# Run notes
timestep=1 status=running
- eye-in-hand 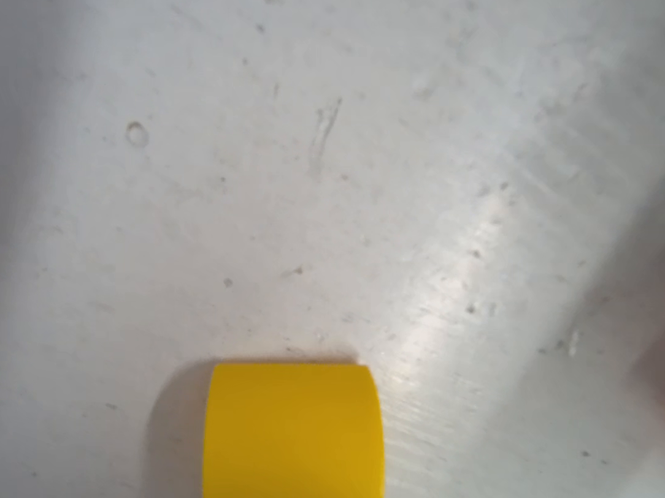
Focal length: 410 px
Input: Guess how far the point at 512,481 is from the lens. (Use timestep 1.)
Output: Around 100 mm
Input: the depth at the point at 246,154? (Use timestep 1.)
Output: Around 71 mm
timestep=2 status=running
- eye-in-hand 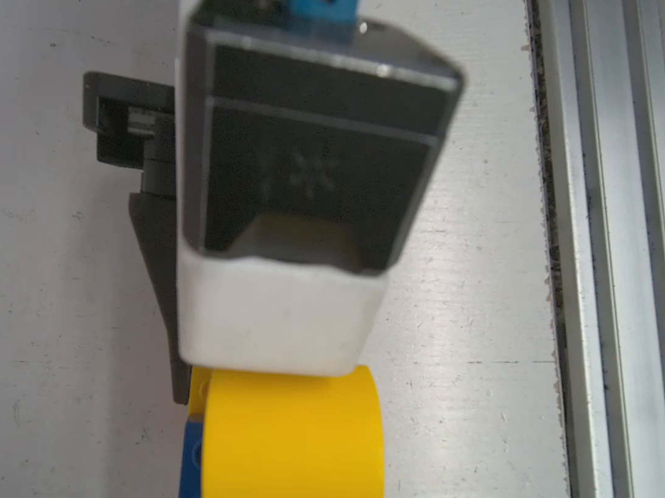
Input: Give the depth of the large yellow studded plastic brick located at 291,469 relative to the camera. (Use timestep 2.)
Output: Around 69 mm
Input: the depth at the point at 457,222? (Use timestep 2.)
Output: Around 231 mm
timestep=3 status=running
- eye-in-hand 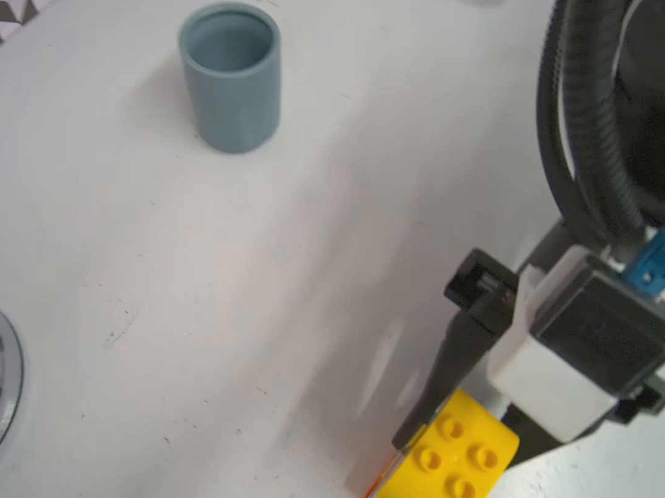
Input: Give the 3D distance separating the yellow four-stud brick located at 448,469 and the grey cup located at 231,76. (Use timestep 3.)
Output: Around 255 mm
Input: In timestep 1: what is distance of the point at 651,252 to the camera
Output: Around 92 mm
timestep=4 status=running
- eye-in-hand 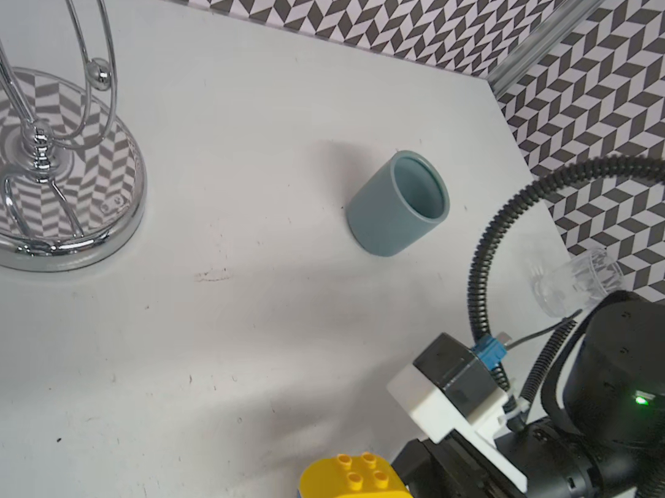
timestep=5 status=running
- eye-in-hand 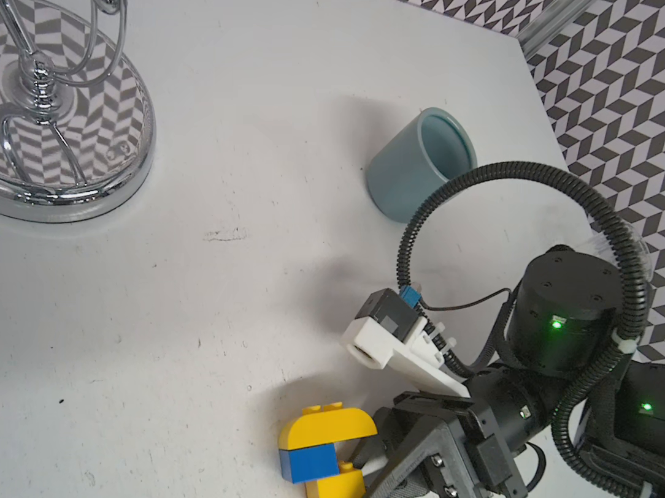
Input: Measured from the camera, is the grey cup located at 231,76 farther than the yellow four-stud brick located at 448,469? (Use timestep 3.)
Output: Yes
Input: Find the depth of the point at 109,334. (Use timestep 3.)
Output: Around 264 mm
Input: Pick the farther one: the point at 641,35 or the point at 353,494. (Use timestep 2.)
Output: The point at 641,35
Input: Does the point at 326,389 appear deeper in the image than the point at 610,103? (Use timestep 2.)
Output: No
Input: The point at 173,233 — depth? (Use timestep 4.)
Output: Around 332 mm
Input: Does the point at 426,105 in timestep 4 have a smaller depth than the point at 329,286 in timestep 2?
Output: No
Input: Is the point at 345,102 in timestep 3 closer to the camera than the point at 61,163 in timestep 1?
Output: No
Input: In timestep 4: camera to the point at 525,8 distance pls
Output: Around 753 mm
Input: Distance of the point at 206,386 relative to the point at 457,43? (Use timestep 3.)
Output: Around 380 mm
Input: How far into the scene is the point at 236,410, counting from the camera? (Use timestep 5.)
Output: Around 273 mm
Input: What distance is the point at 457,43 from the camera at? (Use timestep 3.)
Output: Around 445 mm
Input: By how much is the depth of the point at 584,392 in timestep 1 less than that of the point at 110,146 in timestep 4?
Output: 212 mm
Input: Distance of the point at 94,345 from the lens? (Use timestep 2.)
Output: Around 187 mm
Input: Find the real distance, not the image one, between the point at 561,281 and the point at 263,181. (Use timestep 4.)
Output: Around 433 mm
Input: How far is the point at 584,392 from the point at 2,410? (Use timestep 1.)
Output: Around 124 mm
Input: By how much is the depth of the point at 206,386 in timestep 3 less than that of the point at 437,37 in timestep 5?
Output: 392 mm
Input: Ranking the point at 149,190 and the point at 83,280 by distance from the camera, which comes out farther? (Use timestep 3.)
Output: The point at 149,190
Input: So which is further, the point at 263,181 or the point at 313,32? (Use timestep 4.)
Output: The point at 313,32
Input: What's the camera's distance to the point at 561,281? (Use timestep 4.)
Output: Around 616 mm
